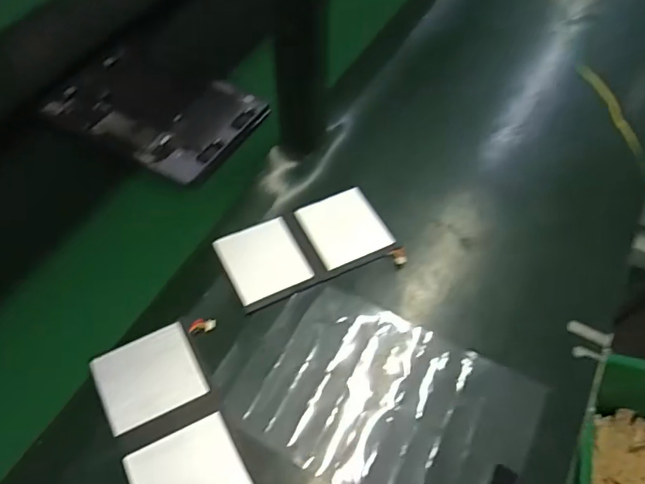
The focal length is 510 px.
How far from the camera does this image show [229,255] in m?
0.509

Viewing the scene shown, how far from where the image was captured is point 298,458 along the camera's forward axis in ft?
1.347

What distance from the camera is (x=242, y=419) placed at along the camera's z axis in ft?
1.386

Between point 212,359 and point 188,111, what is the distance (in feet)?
1.094

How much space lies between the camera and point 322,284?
0.501 metres

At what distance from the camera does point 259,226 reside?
53.3 cm

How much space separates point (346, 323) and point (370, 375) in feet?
0.178

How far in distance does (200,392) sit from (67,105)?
430mm

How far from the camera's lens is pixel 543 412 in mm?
436

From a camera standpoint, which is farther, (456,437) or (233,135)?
(233,135)

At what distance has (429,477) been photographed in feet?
1.315

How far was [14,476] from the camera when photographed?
385 mm

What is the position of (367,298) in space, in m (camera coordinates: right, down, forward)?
(0.043, 0.056, 0.493)

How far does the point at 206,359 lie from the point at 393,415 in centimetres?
17.1

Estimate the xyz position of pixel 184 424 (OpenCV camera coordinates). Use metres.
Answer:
(-0.117, 0.155, 0.416)

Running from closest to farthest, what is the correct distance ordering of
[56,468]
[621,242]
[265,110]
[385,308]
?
[56,468] < [385,308] < [621,242] < [265,110]

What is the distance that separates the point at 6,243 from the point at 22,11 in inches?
21.33

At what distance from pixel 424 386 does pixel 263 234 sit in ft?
0.715

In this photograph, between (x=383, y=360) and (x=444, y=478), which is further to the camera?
(x=383, y=360)

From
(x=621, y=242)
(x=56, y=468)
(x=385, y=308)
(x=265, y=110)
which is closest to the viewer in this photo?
(x=56, y=468)

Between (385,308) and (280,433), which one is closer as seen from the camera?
(280,433)

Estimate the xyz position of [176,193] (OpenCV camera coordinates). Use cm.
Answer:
(-16.3, -5.2, 56.4)

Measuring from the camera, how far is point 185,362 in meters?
0.445
